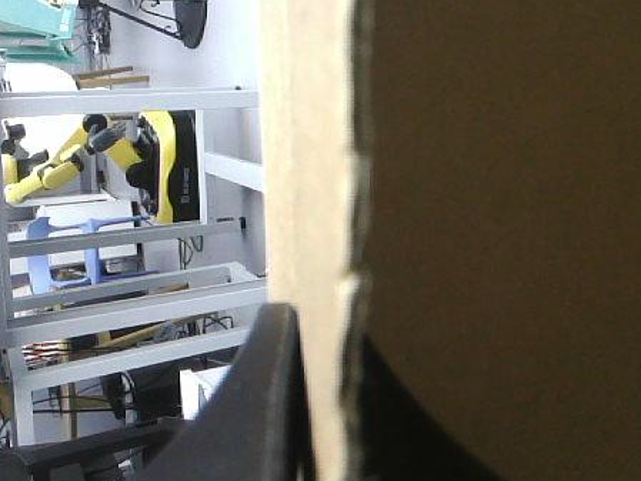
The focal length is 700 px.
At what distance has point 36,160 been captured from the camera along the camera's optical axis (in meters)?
3.605

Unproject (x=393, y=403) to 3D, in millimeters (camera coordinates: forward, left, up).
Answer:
(87, -9, -19)

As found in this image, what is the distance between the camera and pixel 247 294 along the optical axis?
2071 mm

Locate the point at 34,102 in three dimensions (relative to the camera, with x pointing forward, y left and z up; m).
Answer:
(1.748, 0.720, 0.349)

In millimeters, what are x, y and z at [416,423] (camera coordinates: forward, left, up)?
(82, -11, -20)

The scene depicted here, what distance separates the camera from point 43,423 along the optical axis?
98.89 inches

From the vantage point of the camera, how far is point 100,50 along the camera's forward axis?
4562mm

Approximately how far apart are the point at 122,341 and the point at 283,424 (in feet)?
7.568

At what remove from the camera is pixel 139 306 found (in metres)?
1.898

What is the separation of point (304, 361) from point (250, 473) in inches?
1.23

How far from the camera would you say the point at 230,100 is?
222.4 centimetres

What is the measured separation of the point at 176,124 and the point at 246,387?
324.0 centimetres

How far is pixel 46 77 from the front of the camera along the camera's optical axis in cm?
362.1

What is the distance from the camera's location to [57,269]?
11.998 feet

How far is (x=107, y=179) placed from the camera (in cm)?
428.7
